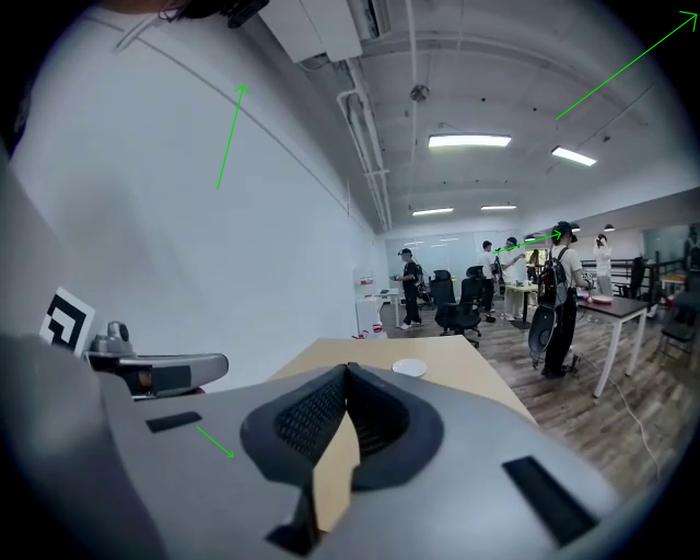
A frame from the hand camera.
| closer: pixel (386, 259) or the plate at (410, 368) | plate at (410, 368) |
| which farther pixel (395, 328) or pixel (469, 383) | pixel (395, 328) |
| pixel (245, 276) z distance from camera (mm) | 638 |
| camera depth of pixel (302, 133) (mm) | 1114 |
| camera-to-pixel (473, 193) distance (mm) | 3801 |
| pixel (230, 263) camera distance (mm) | 566 |
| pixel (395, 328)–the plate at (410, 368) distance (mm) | 2622 |
